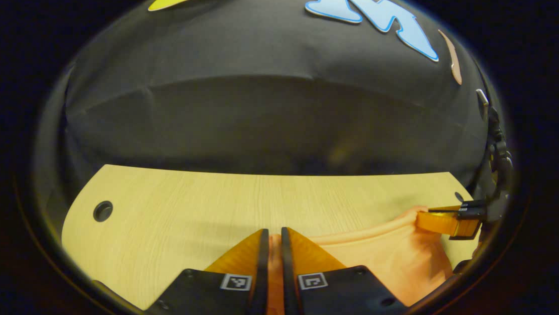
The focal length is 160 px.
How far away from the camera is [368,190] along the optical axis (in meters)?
0.280

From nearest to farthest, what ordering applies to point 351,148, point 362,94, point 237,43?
point 237,43 < point 362,94 < point 351,148

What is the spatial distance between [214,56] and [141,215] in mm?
318

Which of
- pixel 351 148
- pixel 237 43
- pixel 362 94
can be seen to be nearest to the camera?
pixel 237 43

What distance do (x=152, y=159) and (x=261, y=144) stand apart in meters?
0.263

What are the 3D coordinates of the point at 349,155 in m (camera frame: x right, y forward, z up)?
(0.150, 0.322, 0.005)

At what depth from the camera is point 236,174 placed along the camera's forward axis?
0.971 feet

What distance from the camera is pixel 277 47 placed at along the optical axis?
207 mm

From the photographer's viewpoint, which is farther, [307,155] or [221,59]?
[307,155]

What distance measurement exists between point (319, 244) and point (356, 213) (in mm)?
95

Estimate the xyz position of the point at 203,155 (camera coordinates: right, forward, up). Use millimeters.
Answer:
(-151, 296, 4)

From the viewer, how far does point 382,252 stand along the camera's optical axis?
0.147m

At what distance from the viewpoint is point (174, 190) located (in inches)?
9.11

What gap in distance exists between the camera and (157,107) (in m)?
0.235

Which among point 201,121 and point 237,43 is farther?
point 201,121

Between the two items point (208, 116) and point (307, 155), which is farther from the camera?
point (307, 155)

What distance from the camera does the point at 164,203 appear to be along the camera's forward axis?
0.201 meters

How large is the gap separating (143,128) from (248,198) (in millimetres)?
288

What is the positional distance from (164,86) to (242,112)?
16.9 centimetres

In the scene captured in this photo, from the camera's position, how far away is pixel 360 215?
0.222m

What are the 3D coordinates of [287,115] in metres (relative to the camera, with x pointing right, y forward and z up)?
(0.014, 0.271, 0.082)

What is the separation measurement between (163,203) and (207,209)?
0.266ft

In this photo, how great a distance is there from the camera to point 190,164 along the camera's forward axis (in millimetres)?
302
